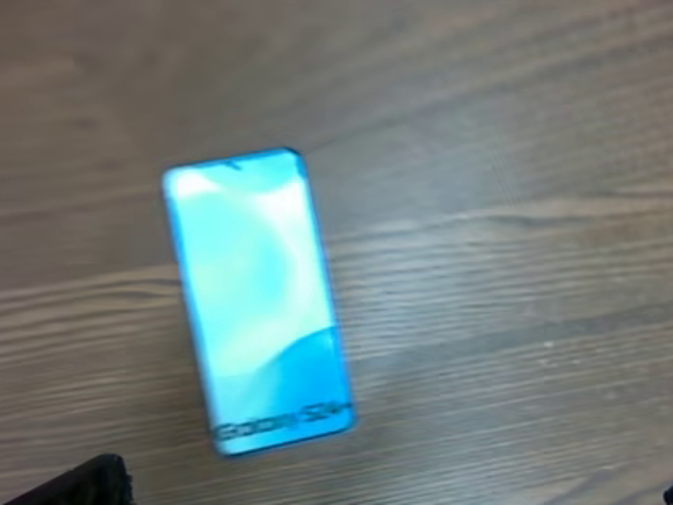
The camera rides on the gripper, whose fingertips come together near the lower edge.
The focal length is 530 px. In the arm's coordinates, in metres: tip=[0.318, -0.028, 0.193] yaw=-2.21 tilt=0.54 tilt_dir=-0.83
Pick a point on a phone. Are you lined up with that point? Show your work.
Phone: at (254, 268)
Going straight down, the gripper lands at: (346, 383)
Error right in the picture ≈ -0.050 m
Error up in the picture ≈ 0.060 m
Picture right, in the arm's axes = (cos(yaw), sin(yaw)) = (cos(-2.21), sin(-2.21)) = (-0.597, -0.803)
Picture up, in the arm's axes = (-sin(yaw), cos(yaw)) = (0.803, -0.597)
Move = error right * picture right + error up * picture up = -0.050 * (-0.597, -0.803) + 0.060 * (0.803, -0.597) = (0.078, 0.004) m
Target = tip + move = (0.318, -0.028) + (0.078, 0.004) = (0.396, -0.024) m
Length of the move = sqrt(0.078^2 + 0.004^2) = 0.078 m
Lined up (within 0.02 m)? 0.078 >= 0.02, so no
